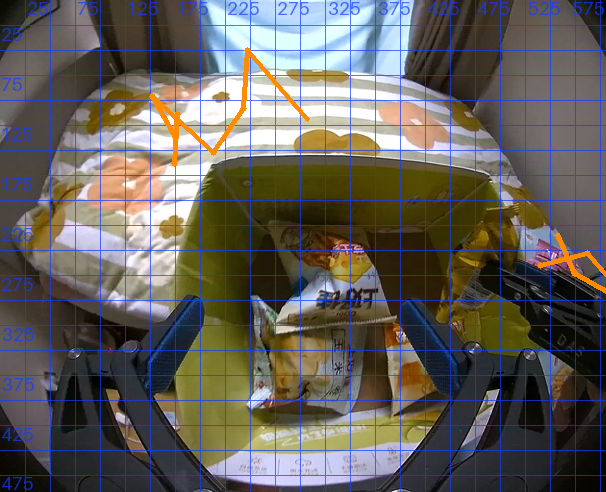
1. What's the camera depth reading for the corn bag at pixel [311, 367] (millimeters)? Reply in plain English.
It's about 150 millimeters away.
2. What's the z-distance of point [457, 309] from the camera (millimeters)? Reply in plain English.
It's 138 millimeters away.
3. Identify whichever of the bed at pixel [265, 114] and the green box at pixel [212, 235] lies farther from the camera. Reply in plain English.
The bed is the farther one.
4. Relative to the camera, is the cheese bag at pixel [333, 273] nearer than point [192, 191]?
Yes.
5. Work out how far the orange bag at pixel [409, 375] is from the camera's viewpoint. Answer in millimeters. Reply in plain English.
Approximately 161 millimeters.
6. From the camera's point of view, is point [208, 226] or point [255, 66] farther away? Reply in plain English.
Point [255, 66] is the farther one.
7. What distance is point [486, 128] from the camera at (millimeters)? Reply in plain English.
That's 847 millimeters.
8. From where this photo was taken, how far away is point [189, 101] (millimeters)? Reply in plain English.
Roughly 666 millimeters.
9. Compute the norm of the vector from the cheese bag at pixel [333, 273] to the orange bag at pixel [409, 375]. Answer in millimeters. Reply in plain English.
I'd say 118 millimeters.
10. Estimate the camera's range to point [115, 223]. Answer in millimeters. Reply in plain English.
Maybe 400 millimeters.
